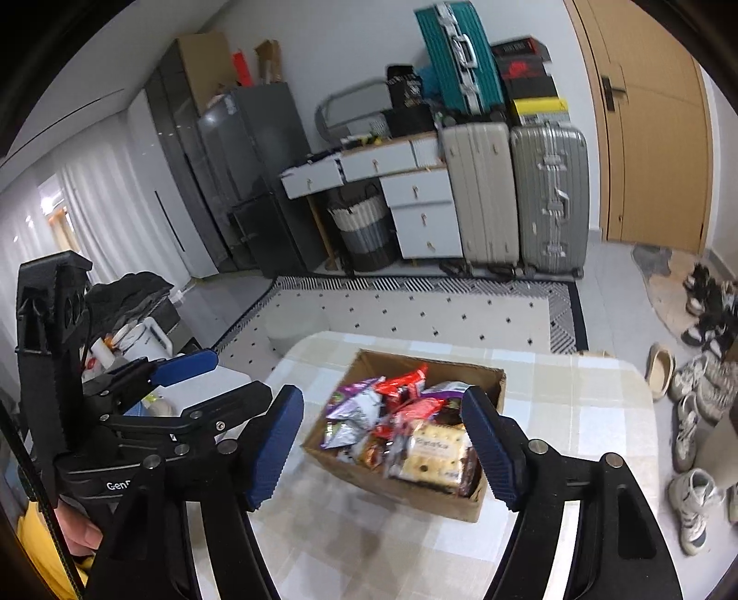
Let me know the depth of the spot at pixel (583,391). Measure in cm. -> 36 cm
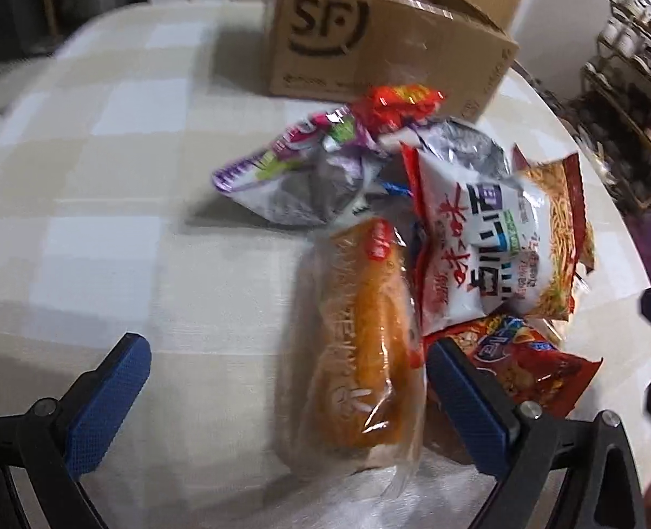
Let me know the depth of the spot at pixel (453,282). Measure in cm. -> 16 cm
